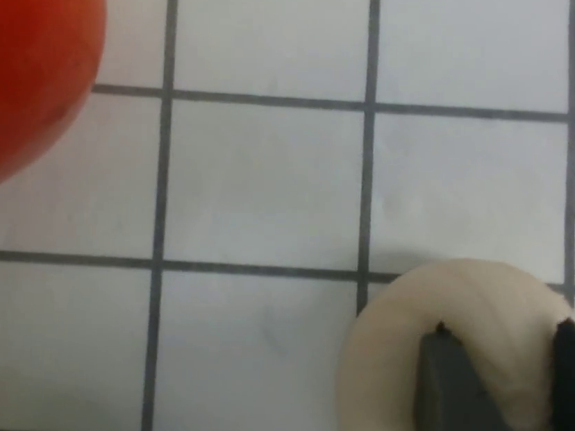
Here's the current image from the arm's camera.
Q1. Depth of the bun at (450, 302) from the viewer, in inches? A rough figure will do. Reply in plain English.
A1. The depth is 5 inches.

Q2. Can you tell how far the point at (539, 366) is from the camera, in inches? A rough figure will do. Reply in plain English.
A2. About 5 inches.

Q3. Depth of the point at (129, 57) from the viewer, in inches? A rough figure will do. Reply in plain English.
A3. Looks like 6 inches.

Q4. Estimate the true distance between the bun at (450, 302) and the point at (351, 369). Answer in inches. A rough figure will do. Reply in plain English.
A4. Close to 1 inch.

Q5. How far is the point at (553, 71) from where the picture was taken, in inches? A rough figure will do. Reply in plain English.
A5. It's roughly 6 inches from the lens.

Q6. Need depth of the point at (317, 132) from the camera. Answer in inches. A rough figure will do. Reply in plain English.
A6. Depth: 6 inches.

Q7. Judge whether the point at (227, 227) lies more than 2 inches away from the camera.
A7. Yes

